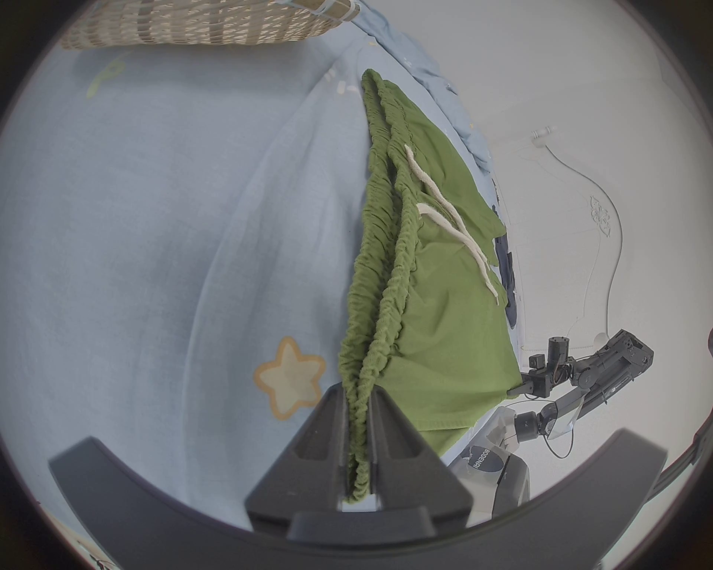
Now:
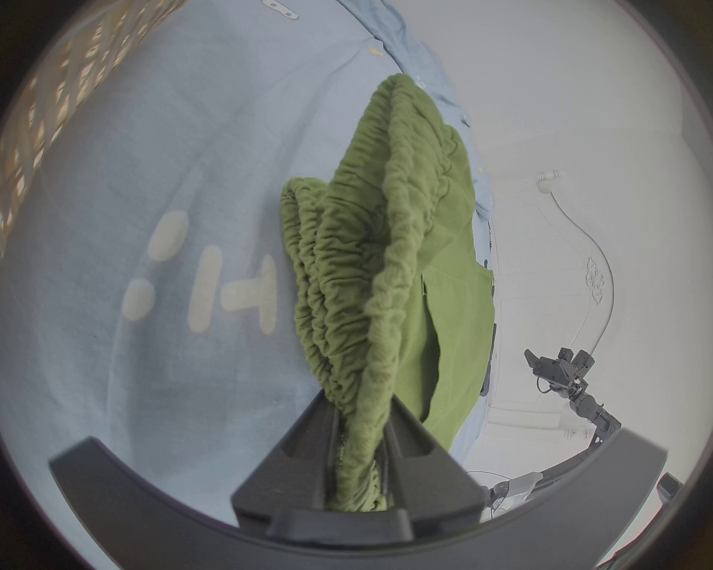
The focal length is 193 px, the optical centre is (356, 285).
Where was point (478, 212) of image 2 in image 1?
[478, 164]
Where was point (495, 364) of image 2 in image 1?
[520, 306]
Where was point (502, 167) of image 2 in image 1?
[499, 132]
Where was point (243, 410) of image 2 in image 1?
[351, 119]
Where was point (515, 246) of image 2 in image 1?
[521, 197]
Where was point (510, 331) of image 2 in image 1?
[528, 273]
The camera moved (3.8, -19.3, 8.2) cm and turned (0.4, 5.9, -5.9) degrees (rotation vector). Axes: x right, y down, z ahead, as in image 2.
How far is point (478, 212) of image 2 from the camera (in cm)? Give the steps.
Same point in image 1: (478, 164)
Lens distortion: too large to triangulate
Estimated depth ≈ 68.1 cm
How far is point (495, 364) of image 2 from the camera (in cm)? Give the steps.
Same point in image 1: (520, 306)
Lens distortion: too large to triangulate
Estimated depth ≈ 76.7 cm
